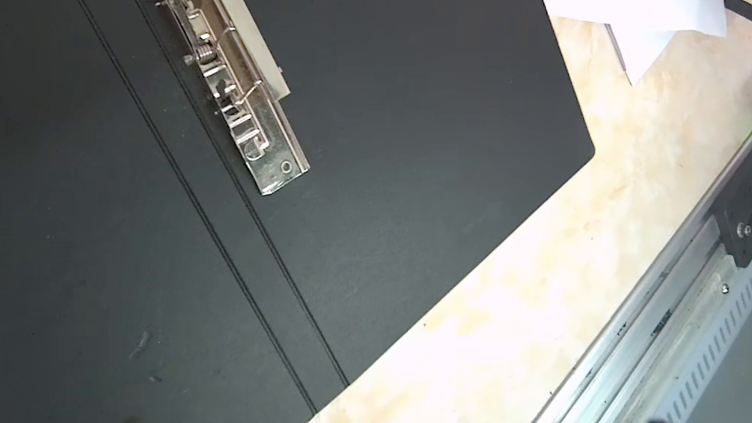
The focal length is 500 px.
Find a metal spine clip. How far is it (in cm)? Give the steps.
Location: (227, 48)
Edge pixels: (185, 43), (249, 10)
Size in the image = sqrt((249 - 185)**2 + (43 - 10)**2) = 72 px
Actual size ~ 3.1 cm
Depth = focal length * actual size / size in the image = 500 * 3.1 / 72 = 21.5 cm
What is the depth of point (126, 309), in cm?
21.3
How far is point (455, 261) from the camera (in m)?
0.302
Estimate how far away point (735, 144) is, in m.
0.478
